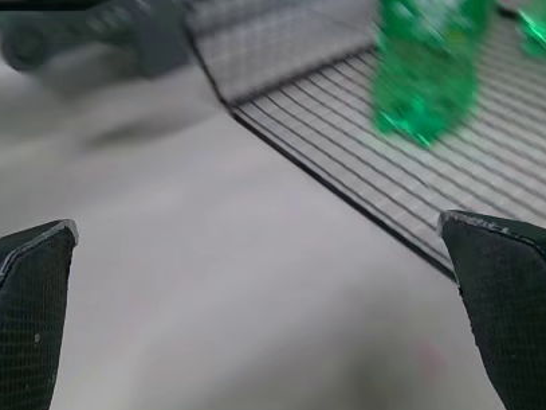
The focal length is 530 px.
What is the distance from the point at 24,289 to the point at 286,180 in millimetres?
240

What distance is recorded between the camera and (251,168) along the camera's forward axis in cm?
31.5

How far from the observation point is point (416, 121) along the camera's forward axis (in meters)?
0.319

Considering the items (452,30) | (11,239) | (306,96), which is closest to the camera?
(11,239)

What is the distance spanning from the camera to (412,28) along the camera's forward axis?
0.929 ft

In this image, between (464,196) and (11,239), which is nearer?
(11,239)

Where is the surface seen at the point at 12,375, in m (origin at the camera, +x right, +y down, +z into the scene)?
(-0.035, 0.023, 0.067)

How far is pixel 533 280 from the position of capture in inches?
3.12

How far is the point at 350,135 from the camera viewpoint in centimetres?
34.1

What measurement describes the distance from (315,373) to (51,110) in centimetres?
28.2

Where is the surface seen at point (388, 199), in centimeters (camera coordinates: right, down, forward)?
(6.1, -0.3, 29.3)

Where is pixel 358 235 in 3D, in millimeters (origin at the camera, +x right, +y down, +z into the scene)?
(42, 15, 271)

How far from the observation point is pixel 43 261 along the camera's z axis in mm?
81

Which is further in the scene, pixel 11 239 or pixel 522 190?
pixel 522 190

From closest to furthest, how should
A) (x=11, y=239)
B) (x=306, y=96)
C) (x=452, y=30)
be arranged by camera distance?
(x=11, y=239)
(x=452, y=30)
(x=306, y=96)

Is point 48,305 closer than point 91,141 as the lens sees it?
Yes

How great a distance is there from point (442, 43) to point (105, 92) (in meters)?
0.240

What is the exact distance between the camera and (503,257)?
0.286 ft

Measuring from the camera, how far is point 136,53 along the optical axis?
381 mm

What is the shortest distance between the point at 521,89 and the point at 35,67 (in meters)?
0.322

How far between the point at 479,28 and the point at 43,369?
0.285 meters

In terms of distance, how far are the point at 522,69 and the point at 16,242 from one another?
0.394m

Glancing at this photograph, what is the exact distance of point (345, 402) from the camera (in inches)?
7.83
